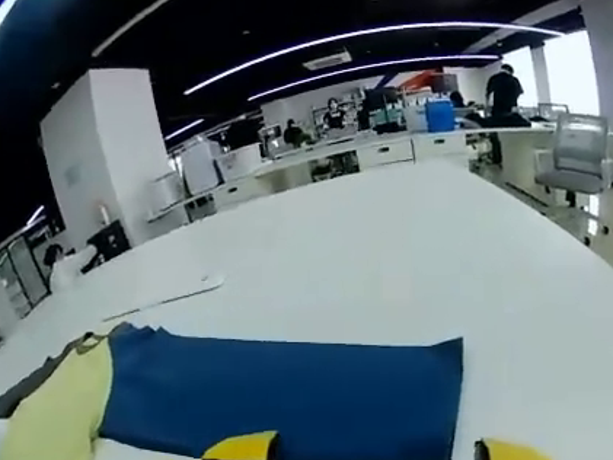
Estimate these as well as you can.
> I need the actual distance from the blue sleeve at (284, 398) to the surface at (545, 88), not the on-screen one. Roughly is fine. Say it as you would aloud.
five thousand nine hundred sixty-seven millimetres
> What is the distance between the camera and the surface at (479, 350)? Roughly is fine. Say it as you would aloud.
one hundred seventy millimetres
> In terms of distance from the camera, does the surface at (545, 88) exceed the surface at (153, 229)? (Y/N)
Y
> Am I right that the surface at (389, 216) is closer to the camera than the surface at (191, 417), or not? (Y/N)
N
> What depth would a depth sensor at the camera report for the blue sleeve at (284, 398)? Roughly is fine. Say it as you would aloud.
one hundred eighty-nine millimetres
